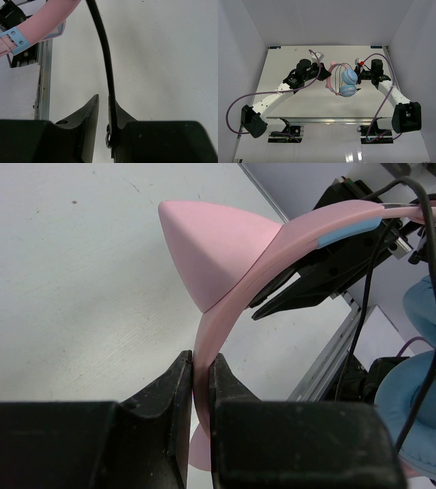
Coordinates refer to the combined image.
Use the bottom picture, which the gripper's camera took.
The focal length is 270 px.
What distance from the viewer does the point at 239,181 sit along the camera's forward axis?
0.606 meters

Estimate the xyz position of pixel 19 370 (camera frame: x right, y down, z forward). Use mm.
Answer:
(-235, 50, 322)

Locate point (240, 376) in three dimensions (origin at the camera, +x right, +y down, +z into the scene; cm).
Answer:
(4.6, 8.2, 45.4)

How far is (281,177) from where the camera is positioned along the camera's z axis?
2.078 ft

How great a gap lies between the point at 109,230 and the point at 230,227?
385mm

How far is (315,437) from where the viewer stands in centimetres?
3.1

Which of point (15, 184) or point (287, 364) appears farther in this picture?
point (287, 364)

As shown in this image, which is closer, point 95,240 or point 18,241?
point 18,241

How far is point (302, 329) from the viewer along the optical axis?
55.2 cm

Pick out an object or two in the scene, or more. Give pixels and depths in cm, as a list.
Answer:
- pink headband (225,308): 11.0 cm

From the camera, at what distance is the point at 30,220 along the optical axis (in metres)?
0.378

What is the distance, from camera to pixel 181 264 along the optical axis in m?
0.115

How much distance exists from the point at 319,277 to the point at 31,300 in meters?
0.352

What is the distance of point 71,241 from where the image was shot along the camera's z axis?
0.396 metres

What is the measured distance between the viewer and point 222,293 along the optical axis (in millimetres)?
109

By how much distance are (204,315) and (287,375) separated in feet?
1.371

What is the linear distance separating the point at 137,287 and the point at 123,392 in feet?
0.535
